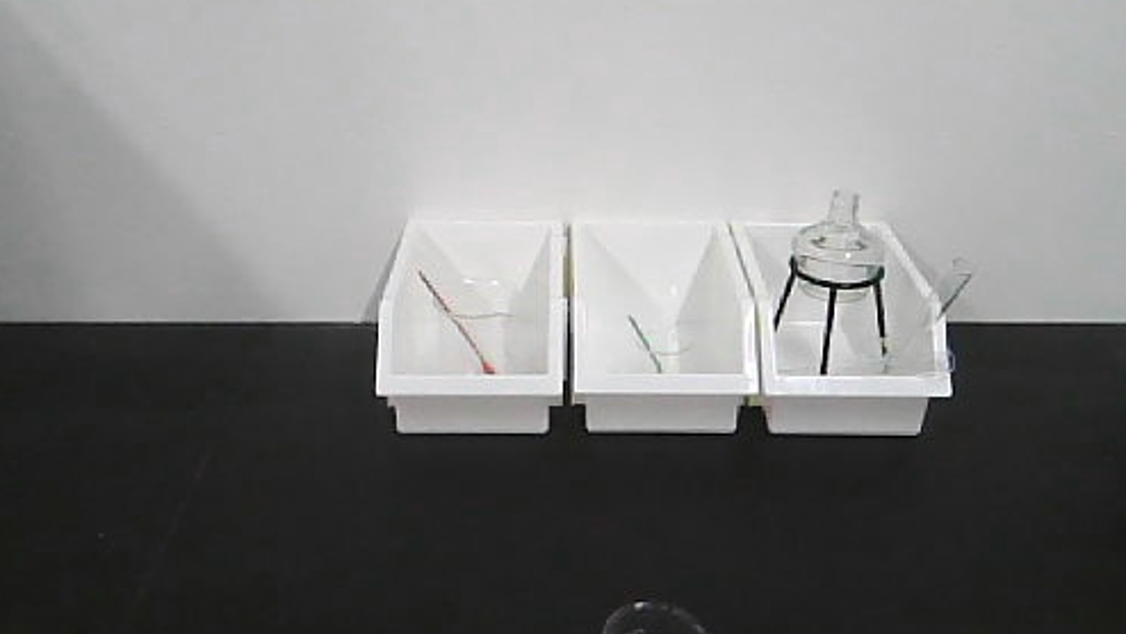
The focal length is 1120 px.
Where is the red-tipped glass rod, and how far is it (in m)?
(484, 361), 1.063 m
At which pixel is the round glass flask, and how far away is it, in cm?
(839, 261), 96.7 cm
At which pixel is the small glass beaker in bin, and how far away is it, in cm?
(482, 299), 111.4 cm
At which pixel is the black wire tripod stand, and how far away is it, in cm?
(874, 281), 104.5 cm
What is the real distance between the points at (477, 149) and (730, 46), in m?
0.257
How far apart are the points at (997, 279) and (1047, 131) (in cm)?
15.7
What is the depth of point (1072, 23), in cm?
103.9
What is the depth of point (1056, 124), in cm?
107.8
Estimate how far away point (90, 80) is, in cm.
105.8
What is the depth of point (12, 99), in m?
1.061
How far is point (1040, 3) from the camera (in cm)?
103.2
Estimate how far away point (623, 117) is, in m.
1.068
